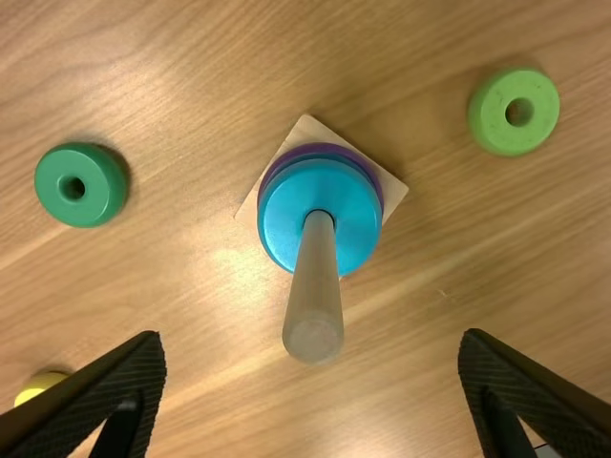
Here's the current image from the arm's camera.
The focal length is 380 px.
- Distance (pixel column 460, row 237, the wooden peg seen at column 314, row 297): 20.8 centimetres
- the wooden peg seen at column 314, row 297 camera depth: 9.0 centimetres
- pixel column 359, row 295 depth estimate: 28.1 centimetres
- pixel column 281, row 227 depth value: 18.9 centimetres
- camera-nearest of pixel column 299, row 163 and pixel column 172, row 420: Pixel column 299, row 163
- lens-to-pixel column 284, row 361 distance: 29.7 centimetres
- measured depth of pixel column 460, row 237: 26.8 centimetres
